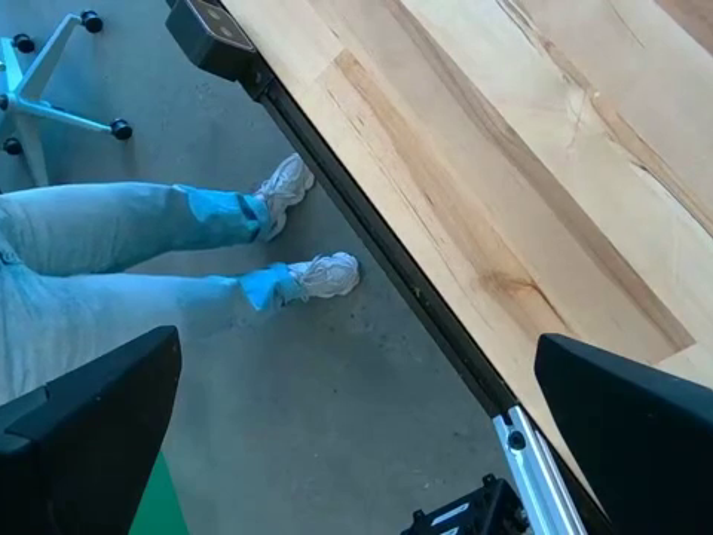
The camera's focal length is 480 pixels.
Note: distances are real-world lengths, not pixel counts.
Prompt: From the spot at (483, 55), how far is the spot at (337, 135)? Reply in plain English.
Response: The Euclidean distance from the spot at (483, 55) to the spot at (337, 135) measures 4 inches.

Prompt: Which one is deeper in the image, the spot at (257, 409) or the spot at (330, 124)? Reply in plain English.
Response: When the spot at (330, 124) and the spot at (257, 409) are compared by camera distance, the farther is the spot at (257, 409).

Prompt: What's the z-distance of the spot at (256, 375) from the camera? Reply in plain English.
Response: The spot at (256, 375) has a depth from the camera of 55 inches.

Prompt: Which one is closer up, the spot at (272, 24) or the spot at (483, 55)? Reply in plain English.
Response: Of the spot at (483, 55) and the spot at (272, 24), the one nearer the lens is the spot at (483, 55).

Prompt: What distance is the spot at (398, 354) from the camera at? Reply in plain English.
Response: The distance from the camera to the spot at (398, 354) is 48 inches.

